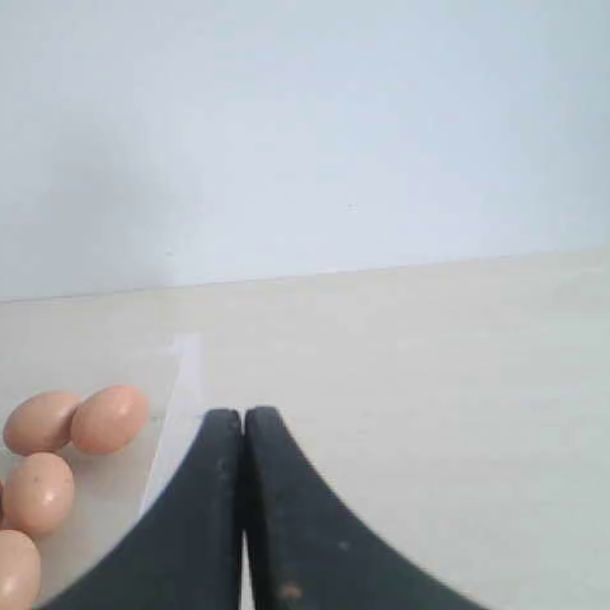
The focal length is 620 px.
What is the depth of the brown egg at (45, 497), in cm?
37.4
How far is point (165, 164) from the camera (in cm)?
65.1
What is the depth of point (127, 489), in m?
0.419
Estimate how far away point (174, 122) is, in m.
0.632
